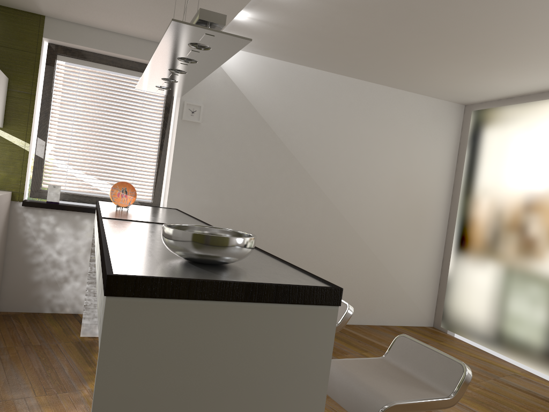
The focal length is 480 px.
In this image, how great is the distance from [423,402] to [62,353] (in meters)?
2.83

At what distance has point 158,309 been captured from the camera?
1215 millimetres

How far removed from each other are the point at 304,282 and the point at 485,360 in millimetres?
4115

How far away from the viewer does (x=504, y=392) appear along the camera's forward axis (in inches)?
155

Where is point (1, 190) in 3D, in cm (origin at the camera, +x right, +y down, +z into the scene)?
(-241, -14, 420)

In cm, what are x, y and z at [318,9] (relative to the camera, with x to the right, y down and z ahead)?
(32, -143, 348)

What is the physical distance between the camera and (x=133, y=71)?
4.69 meters

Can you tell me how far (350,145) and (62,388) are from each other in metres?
3.66

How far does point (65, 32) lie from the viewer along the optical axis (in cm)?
429

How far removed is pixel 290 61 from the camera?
16.1 ft

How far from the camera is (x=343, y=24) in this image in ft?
12.2

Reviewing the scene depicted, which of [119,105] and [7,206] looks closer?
[7,206]

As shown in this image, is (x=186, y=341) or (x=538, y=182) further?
(x=538, y=182)

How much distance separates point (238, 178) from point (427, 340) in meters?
2.72

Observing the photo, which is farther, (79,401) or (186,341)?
(79,401)

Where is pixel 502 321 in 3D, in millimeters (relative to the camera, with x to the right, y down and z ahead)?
(2360, 1195, 4920)

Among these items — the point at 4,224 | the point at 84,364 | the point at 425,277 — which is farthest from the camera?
the point at 425,277

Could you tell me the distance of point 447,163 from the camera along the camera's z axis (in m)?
5.78

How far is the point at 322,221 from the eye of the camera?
5.24 meters

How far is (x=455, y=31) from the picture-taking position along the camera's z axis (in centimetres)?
354

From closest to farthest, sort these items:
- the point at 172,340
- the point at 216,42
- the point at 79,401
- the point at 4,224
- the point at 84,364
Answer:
the point at 172,340, the point at 216,42, the point at 79,401, the point at 84,364, the point at 4,224

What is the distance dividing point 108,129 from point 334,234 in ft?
8.60

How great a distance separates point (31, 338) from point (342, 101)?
3738 mm
